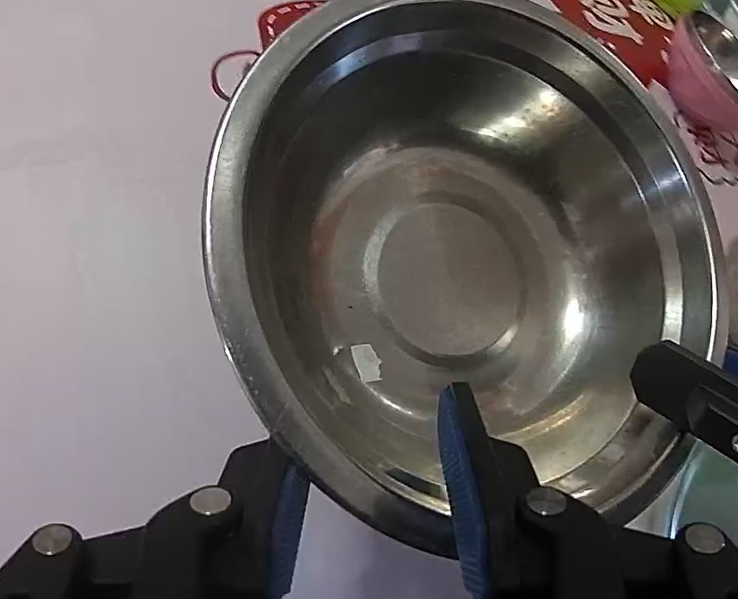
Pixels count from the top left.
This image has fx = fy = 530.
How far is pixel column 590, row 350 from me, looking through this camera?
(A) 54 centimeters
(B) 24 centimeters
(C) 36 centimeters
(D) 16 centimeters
(D)
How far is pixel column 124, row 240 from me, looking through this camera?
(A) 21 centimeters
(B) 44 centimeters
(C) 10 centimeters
(A)
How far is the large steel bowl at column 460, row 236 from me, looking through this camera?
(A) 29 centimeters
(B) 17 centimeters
(B)
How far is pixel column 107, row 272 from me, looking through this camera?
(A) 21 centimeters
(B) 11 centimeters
(A)
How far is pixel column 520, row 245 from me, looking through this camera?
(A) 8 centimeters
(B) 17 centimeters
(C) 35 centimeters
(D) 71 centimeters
(B)
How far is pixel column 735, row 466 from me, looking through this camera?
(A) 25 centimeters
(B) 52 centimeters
(A)
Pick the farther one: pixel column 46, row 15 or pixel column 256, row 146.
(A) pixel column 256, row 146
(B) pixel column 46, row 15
(B)
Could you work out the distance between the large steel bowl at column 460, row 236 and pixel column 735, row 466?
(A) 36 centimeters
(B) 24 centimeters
(B)
